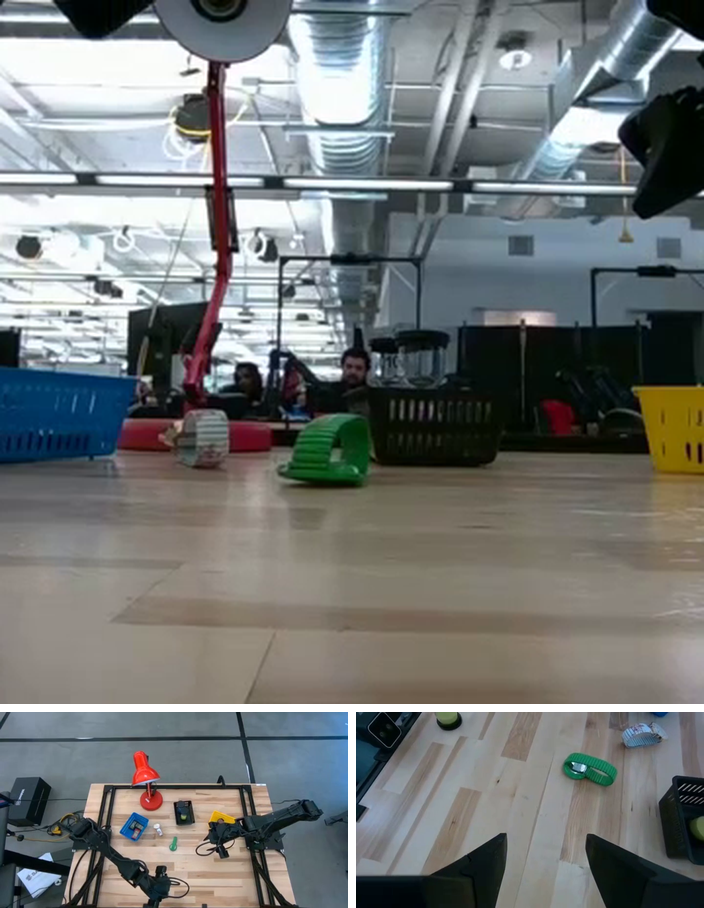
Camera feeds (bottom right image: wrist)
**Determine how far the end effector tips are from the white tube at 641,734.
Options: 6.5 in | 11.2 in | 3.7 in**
11.2 in

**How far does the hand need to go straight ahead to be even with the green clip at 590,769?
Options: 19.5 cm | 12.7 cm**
19.5 cm

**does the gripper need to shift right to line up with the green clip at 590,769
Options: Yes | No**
Yes

